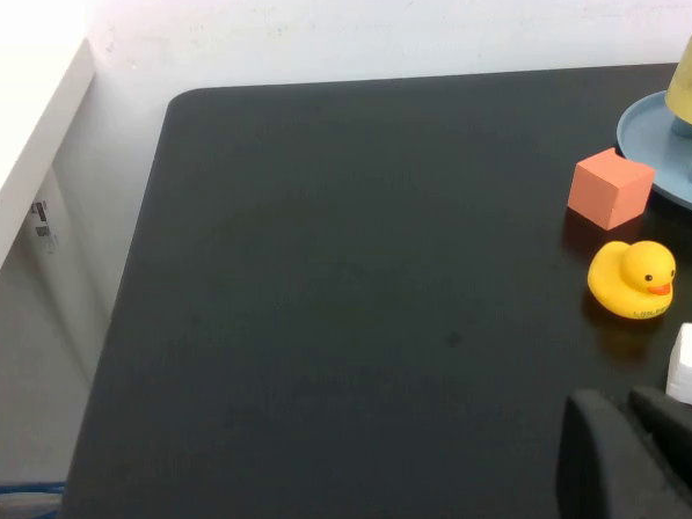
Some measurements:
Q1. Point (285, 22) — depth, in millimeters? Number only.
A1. 660

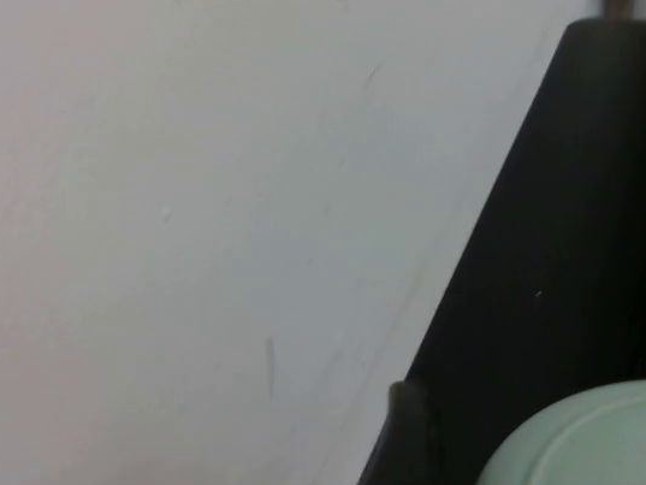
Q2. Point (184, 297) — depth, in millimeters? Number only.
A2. 238

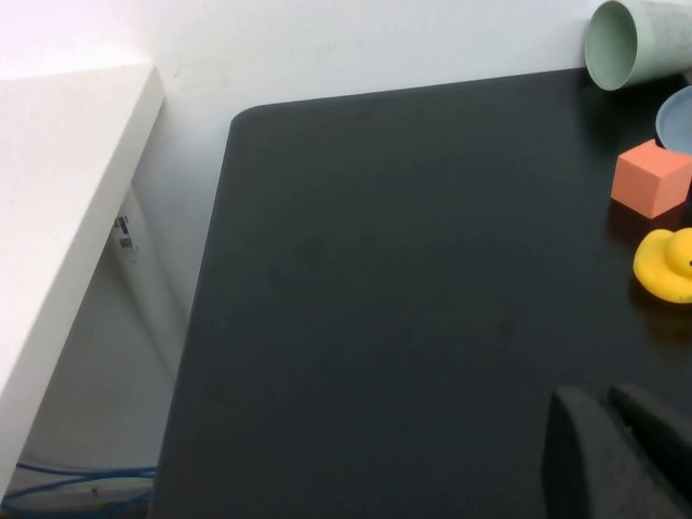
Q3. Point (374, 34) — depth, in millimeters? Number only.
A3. 660

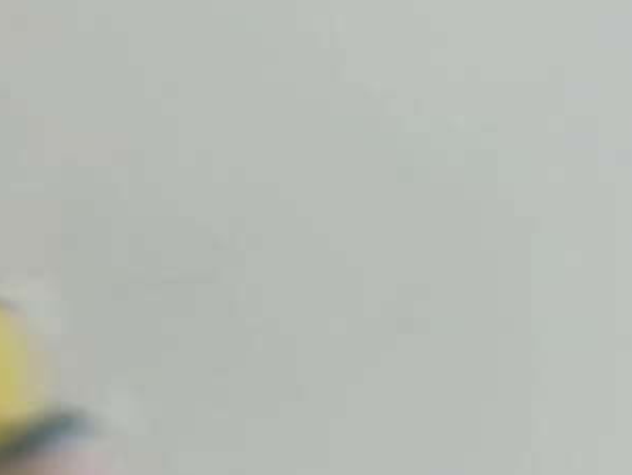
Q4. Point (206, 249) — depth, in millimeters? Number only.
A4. 726

